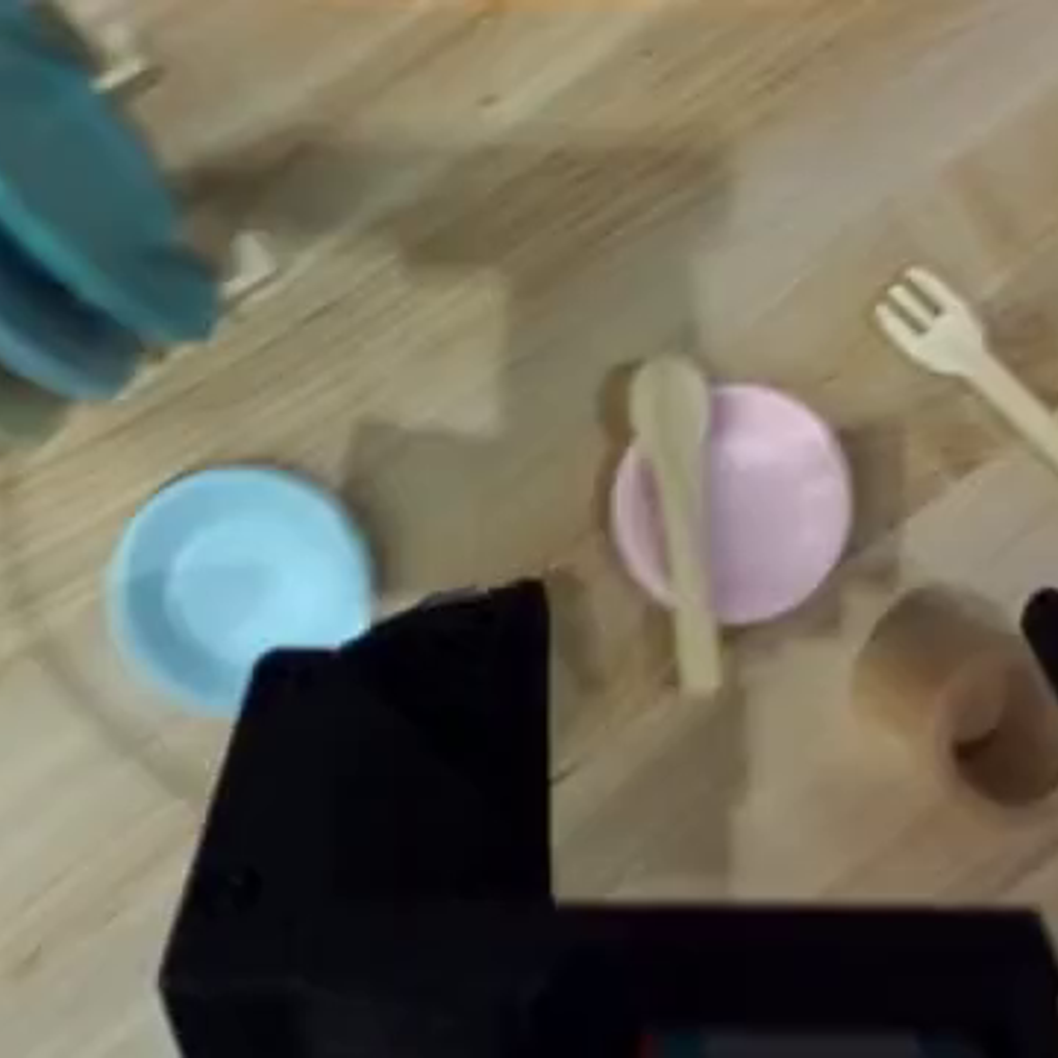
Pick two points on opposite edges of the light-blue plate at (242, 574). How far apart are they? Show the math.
Real span ≈ 8.1 cm
Edges: (123, 650), (343, 509)
Apparent span = √((343 - 123)² + (650 - 509)²) = 261 px
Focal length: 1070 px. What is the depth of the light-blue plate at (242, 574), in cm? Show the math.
Depth = focal length · real span / apparent span = 1070 · 8.1 / 261 = 33.2 cm
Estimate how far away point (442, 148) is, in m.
0.338
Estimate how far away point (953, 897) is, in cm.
38.8
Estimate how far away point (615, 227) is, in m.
0.347
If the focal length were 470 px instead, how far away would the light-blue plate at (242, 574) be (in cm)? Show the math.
Depth = focal length · real span / apparent span = 470 · 8.1 / 261 = 14.6 cm
